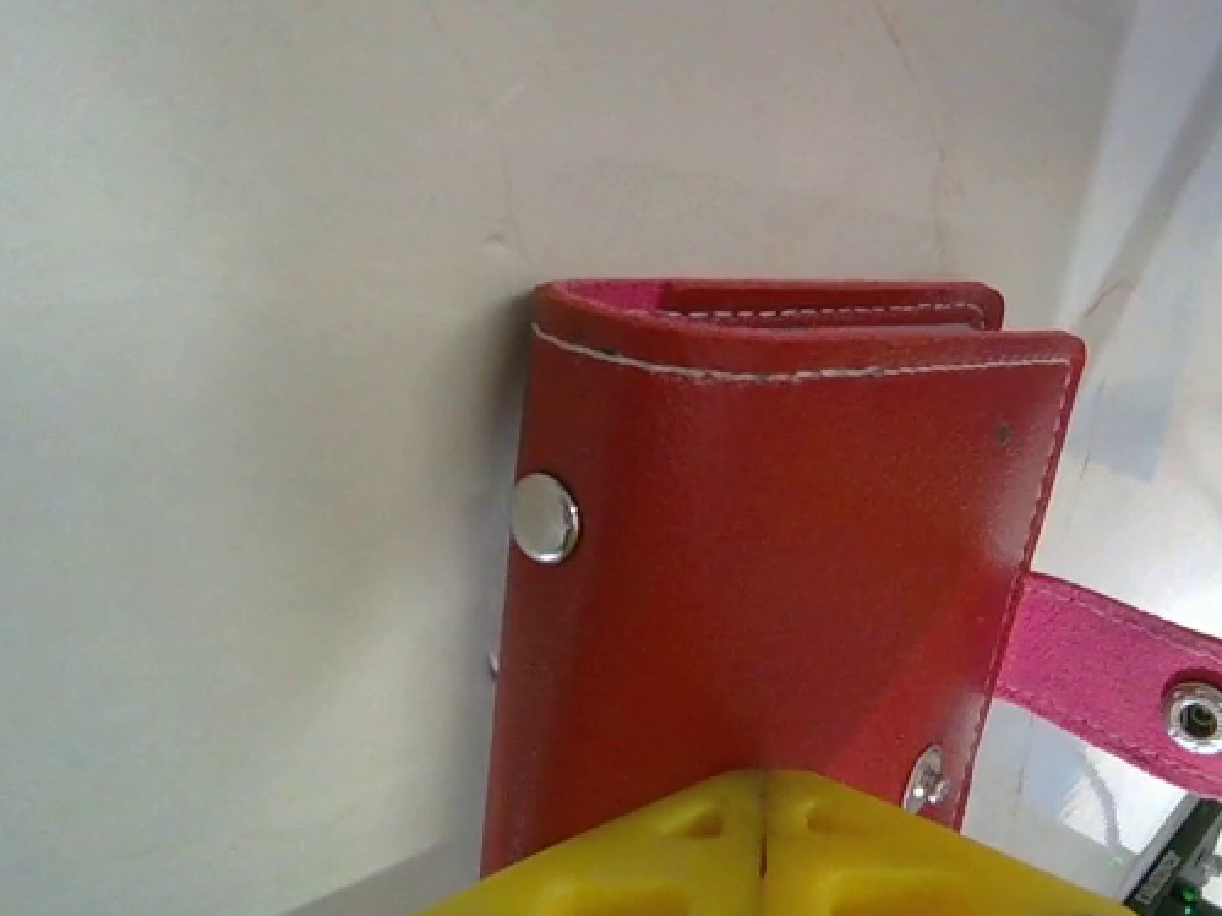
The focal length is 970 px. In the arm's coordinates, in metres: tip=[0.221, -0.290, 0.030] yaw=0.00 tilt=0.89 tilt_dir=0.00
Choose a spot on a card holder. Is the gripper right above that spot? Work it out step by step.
Card holder: pixel (772, 540)
Spot straight below the gripper: (654, 756)
Gap right in the picture ≈ 0.001 m
Gap up in the picture ≈ 0.032 m
Picture right, in the arm's axes = (cos(yaw), sin(yaw)) = (cos(0.00), sin(0.00)) = (1.000, 0.000)
Picture up, in the arm's axes = (-sin(yaw), cos(yaw)) = (0.000, 1.000)
Move = gap right × picture right + gap up × picture up = 0.001 × (1.000, 0.000) + 0.032 × (0.000, 1.000) = (0.001, 0.032) m
Goal = tip + move = (0.221, -0.290) + (0.001, 0.032) = (0.222, -0.258) m
Length of the move = √(0.001² + 0.032²) = 0.032 m
Lined up (within 0.02 m)? 0.032 ≥ 0.02, so no
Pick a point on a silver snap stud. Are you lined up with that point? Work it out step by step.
Silver snap stud: pixel (544, 520)
Spot straight below the gripper: (654, 756)
Gap right in the picture ≈ -0.015 m
Gap up in the picture ≈ 0.038 m
Picture right, in the arm's axes = (cos(yaw), sin(yaw)) = (cos(0.00), sin(0.00)) = (1.000, 0.000)
Picture up, in the arm's axes = (-sin(yaw), cos(yaw)) = (0.000, 1.000)
Move = gap right × picture right + gap up × picture up = -0.015 × (1.000, 0.000) + 0.038 × (0.000, 1.000) = (-0.015, 0.038) m
Goal = tip + move = (0.221, -0.290) + (-0.015, 0.038) = (0.206, -0.252) m
Length of the move = √((-0.015)² + 0.038²) = 0.041 m
Lined up (within 0.02 m)? 0.041 ≥ 0.02, so no
